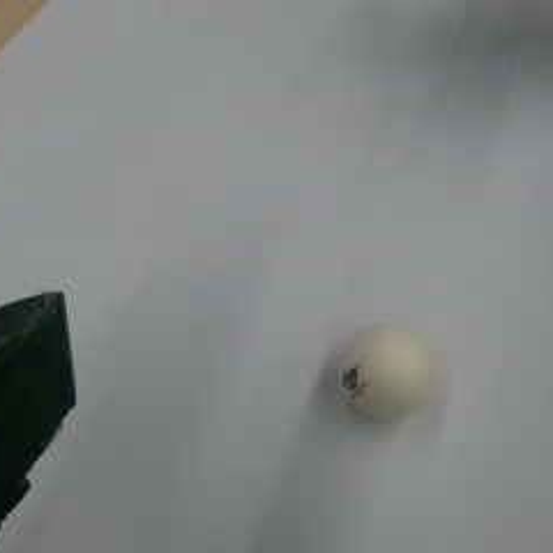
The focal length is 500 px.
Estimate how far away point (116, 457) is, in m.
0.228
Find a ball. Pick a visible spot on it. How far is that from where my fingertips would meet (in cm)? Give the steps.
Where the fingertips would meet: at (314, 310), depth ≈ 11.4 cm
Ball: at (388, 372), depth ≈ 19.8 cm
Forward = object depth − fingertip depth = 19.8 − 11.4 = 8.4 cm
Right of the fingertips ≈ 3.6 cm
Down from the fingertips ≈ 3.0 cm
Distance = √(forward² + right² + down²) = √(8.4² + 3.6² + 3.0²) = 9.6 cm
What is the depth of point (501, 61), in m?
0.344
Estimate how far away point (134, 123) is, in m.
0.347
